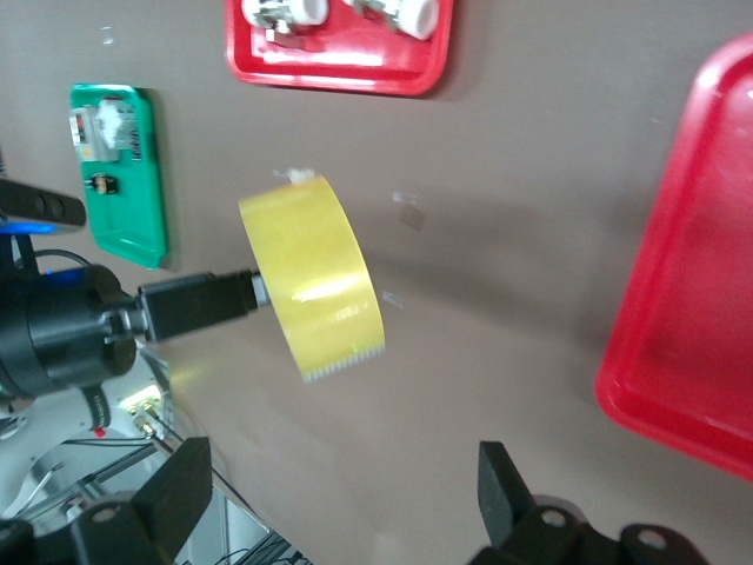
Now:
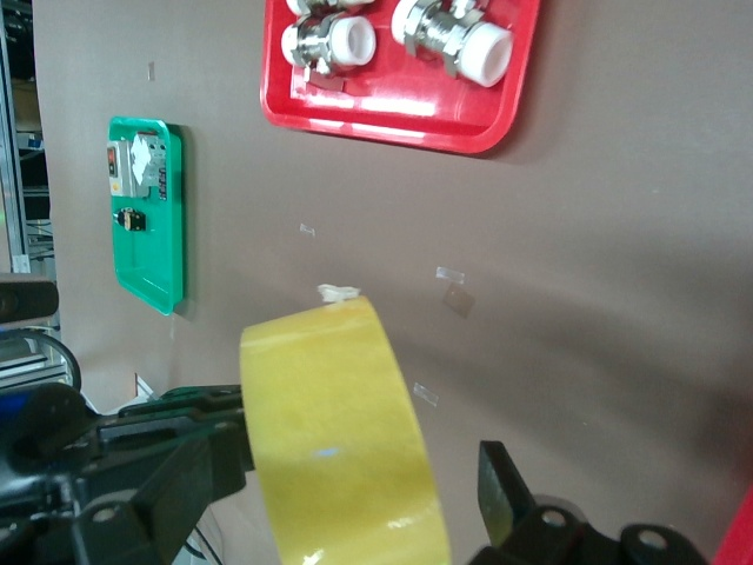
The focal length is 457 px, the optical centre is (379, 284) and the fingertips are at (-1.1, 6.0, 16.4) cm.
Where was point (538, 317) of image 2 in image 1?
[474, 222]
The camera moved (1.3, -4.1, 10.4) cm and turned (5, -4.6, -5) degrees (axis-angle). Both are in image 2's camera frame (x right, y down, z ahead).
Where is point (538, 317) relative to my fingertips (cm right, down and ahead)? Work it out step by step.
In image 1: (474, 222)
Lens distortion: small
Without the rotation = (474, 222) rotated by (-5, 4.6, 5) degrees = (516, 272)
Disparity in y = 272 - 317 = -45 px
Pixels from centre = 272 - 284 = -12 px
Depth = (focal length * move down - pixels from centre * move ahead) / disparity = (457 * (-4.1) - (-12) * 10.4) / (-45) = (-1873.7 - (-124.8)) / (-45) = -1748.9 / (-45) = 38.9 cm
Right of the camera = (x - centre x) * depth / focal length = (538 - 379) * 38.9 / 457 = 13.5 cm
Down from the camera = (y - centre y) * depth / focal length = (317 - 284) * 38.9 / 457 = 2.8 cm
Offset = (right, down, depth) - fingertips = (13.5, 2.8, 38.9) - (-1.1, 6.0, 16.4) = (14.6, -3.2, 22.5) cm
Is that point where the fingertips would close? no
